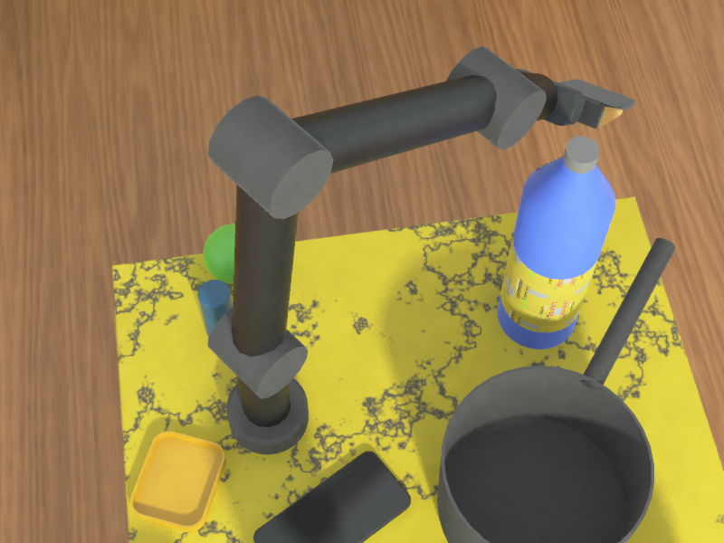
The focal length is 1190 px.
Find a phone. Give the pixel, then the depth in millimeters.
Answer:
[341,507], 1209 millimeters

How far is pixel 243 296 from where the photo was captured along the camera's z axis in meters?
1.016

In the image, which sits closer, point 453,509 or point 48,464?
point 453,509

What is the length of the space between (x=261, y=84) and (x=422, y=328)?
119.6 centimetres

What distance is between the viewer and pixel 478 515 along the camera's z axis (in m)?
1.210

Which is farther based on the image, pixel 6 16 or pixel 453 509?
pixel 6 16

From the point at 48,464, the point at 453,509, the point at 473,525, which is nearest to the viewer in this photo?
the point at 453,509

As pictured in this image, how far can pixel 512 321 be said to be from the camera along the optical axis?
4.211 feet

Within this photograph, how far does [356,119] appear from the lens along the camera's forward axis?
0.933m

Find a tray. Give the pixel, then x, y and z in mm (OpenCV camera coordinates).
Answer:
(178, 481), at (-188, 216, 1227)

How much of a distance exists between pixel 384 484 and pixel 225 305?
247mm

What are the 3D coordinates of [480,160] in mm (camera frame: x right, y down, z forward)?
(228, -214, 2310)

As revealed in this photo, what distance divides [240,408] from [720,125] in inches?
57.54

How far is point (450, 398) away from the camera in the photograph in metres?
1.278

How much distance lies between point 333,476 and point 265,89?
131.4 centimetres

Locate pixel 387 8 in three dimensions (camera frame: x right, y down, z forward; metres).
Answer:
(0.054, -0.551, 2.503)

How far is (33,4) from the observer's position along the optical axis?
2.504 m

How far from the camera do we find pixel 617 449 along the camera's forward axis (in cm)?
120.8

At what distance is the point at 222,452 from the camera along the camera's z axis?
4.044 ft
